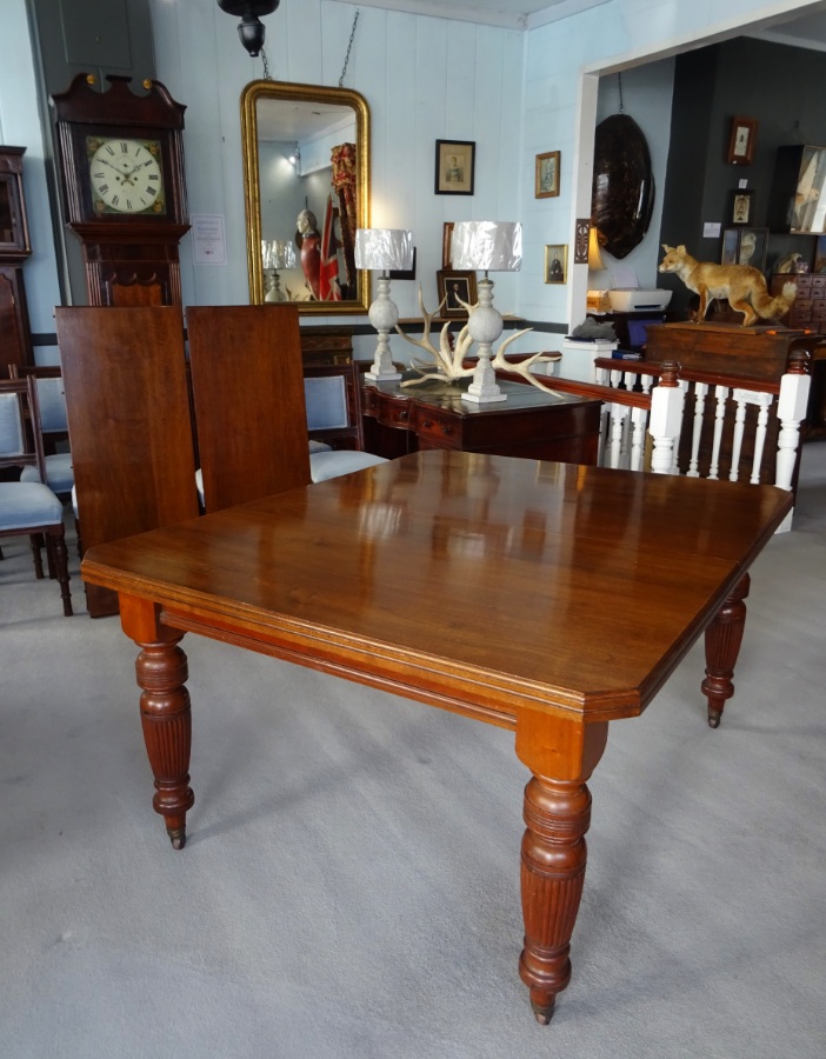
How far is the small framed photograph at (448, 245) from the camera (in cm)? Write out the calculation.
Opposite edges: (449, 221), (446, 269)
True size ~ 31.9 cm
Size in the image = sqrt((449 - 446)**2 + (269 - 221)**2) = 48 px
Focal length ~ 820 px
Distance from the camera = focal length * true size / size in the image = 820 * 31.9 / 48 = 545.0 cm
